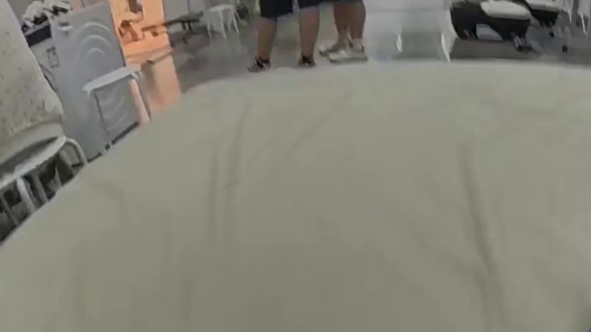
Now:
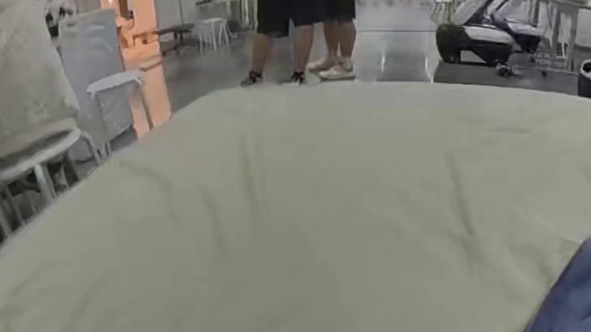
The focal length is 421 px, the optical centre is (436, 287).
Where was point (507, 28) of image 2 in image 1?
[524, 2]
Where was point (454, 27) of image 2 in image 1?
[469, 4]
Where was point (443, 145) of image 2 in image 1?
[453, 135]
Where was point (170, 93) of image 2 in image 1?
[181, 82]
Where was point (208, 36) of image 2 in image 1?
[217, 24]
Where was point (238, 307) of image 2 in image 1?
out of view
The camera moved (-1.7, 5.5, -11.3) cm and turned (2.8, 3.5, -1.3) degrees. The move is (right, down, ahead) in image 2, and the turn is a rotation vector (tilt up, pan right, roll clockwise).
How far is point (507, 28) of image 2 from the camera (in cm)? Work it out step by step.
In image 1: (524, 2)
Lens distortion: too large to triangulate
Estimated depth ≈ 431.7 cm
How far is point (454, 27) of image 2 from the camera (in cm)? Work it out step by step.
In image 1: (469, 4)
Lens distortion: too large to triangulate
Estimated depth ≈ 345.4 cm
